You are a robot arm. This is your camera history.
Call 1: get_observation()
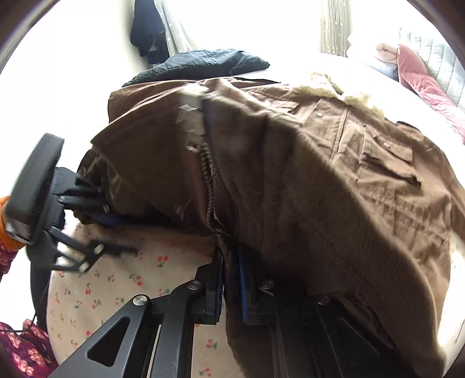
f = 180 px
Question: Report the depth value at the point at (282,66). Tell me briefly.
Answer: The camera is 58 centimeters from the point at (282,66).

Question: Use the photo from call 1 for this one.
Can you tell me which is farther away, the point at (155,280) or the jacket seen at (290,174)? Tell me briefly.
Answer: The point at (155,280) sits farther back.

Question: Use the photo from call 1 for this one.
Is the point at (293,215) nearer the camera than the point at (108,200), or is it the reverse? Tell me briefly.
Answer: Closer: the point at (293,215)

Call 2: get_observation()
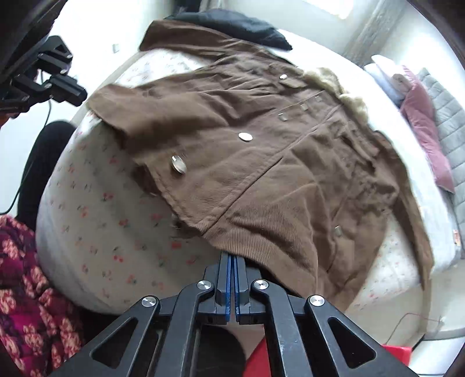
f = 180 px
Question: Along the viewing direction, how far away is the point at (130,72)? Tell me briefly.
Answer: Somewhere near 26 centimeters.

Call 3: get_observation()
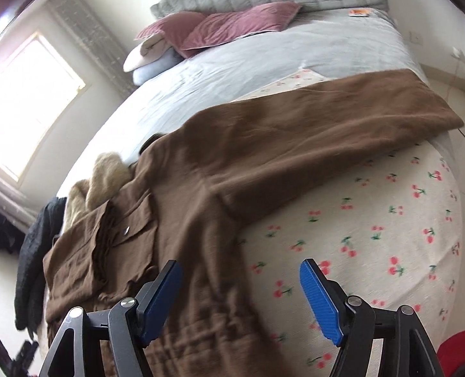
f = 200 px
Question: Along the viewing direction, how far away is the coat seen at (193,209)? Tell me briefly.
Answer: It's 17 centimeters away.

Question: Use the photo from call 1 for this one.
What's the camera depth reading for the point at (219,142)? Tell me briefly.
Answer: It's about 9 centimeters away.

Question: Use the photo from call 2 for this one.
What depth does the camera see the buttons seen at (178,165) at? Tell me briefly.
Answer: 16 centimeters.

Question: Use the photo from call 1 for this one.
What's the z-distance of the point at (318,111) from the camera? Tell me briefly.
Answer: Its depth is about 26 centimeters.

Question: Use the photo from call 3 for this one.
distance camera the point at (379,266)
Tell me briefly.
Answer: 11 centimeters from the camera.

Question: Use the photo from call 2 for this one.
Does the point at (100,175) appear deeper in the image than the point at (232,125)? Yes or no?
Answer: no

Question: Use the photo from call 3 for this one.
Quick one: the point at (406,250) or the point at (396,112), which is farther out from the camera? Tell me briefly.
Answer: The point at (396,112) is the farther one.

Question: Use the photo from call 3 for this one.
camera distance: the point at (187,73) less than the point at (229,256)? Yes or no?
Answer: no

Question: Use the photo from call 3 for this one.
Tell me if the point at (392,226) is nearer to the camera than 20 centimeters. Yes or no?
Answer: yes

